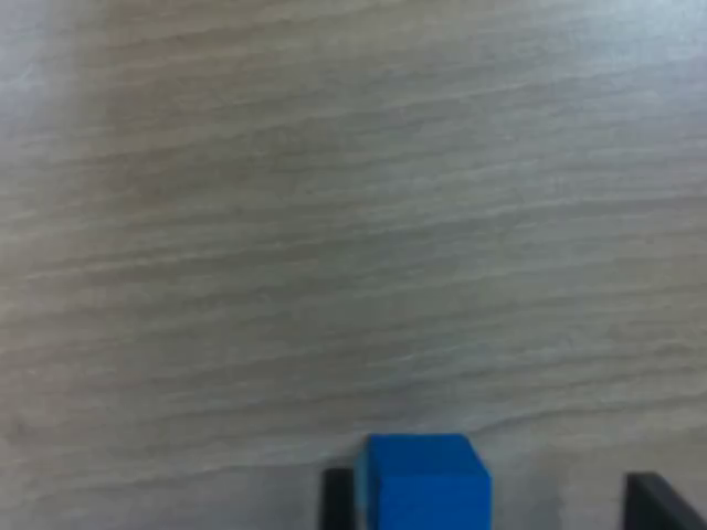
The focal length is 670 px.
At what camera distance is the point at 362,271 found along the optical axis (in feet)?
0.55

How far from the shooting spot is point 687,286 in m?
0.17

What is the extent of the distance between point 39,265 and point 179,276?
33mm

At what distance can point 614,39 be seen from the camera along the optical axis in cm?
16.4

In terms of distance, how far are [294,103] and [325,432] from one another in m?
0.08

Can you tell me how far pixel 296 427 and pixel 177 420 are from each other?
0.03 meters

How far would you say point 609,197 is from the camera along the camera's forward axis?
0.553 ft

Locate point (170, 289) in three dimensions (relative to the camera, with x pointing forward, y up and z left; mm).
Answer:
(167, -6, 45)

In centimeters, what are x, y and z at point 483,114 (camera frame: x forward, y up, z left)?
(16.5, 3.7, -3.2)

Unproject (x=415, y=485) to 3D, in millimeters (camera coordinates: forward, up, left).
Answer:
(147, -47, -14)

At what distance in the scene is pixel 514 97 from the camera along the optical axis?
16.5cm

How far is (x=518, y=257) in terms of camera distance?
0.17 meters

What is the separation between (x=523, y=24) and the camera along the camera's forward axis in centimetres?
16.3

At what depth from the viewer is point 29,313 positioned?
167 millimetres

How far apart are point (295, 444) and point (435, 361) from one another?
42 millimetres

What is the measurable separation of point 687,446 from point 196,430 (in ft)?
0.42

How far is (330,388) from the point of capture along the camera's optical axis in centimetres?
17.2

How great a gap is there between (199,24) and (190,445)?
10.3 centimetres
